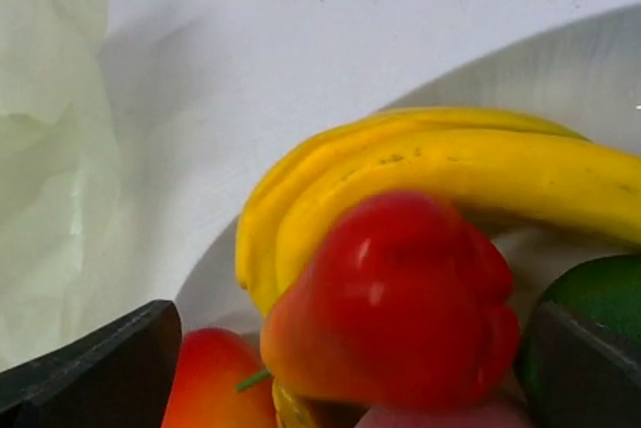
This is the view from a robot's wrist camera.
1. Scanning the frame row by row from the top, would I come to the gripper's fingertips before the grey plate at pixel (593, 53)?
no
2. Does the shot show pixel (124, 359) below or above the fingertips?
below
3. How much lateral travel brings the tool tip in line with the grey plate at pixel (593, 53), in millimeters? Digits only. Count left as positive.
-95
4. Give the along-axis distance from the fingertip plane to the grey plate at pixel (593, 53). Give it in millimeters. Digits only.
131
